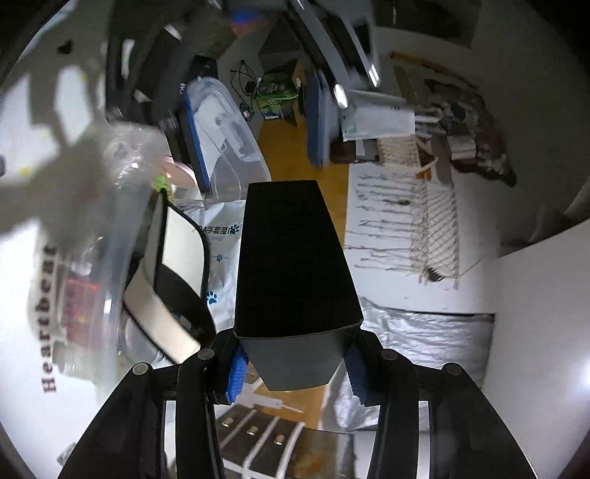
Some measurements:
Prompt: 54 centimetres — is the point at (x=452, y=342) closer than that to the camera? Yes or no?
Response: no

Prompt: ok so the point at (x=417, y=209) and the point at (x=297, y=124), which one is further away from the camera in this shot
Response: the point at (x=297, y=124)

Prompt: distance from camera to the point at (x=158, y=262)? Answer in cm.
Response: approximately 21.7 centimetres

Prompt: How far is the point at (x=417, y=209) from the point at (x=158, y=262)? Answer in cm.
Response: approximately 114.5 centimetres

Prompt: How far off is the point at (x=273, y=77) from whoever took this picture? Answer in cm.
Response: approximately 112.2 centimetres

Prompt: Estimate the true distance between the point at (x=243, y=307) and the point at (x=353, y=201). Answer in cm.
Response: approximately 110.6 centimetres

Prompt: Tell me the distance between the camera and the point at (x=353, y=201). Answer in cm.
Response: approximately 111.1 centimetres

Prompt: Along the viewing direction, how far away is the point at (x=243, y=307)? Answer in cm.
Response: approximately 8.7 centimetres

